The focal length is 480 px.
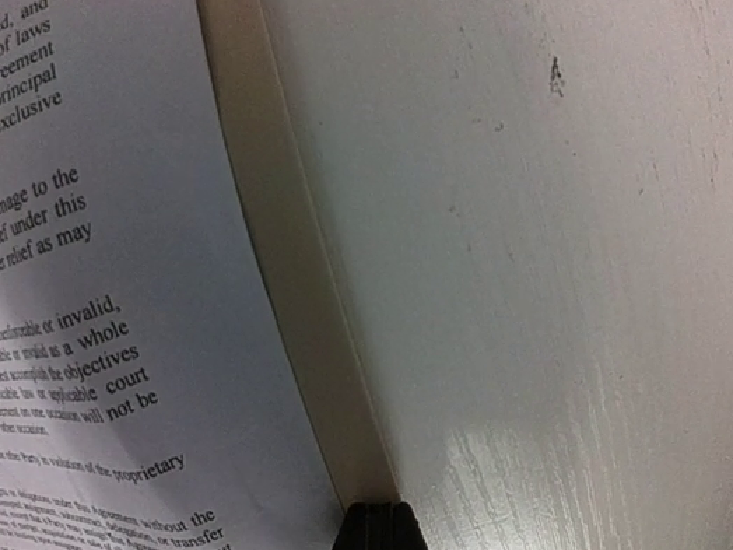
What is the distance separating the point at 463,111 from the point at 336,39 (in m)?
0.022

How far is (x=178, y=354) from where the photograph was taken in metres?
0.080

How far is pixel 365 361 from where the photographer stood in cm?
8.2

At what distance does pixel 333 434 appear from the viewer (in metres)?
0.086

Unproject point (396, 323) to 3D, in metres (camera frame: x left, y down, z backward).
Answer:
(-0.005, 0.008, -0.080)

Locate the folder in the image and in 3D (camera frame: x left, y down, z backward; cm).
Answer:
(279, 221), at (1.4, -0.9, -7.6)

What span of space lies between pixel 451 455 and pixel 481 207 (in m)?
0.047

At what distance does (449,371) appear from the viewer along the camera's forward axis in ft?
0.269

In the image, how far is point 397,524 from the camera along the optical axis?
0.081 m

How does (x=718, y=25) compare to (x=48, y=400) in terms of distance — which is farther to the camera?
(x=48, y=400)

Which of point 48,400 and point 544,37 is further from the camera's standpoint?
point 48,400

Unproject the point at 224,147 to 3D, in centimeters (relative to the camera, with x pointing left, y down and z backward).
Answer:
(2.3, -2.0, -7.3)

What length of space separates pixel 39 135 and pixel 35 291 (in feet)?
0.098

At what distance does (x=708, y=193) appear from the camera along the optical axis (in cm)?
7.1

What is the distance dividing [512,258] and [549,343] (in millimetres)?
17

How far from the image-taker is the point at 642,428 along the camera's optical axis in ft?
0.278

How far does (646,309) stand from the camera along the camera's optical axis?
78mm
